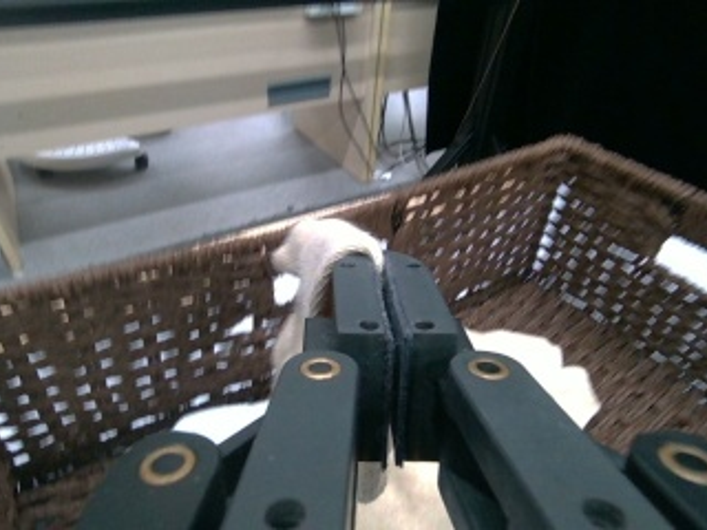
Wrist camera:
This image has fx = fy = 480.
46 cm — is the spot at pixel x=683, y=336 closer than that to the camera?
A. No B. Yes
B
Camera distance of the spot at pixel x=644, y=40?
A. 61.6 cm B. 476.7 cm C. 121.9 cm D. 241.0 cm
C
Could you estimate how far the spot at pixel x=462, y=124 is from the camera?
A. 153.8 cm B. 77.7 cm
A
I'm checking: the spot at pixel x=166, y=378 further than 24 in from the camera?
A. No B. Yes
A
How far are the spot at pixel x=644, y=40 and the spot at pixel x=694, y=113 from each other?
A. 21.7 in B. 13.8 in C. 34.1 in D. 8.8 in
D
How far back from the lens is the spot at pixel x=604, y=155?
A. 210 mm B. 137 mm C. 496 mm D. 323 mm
D
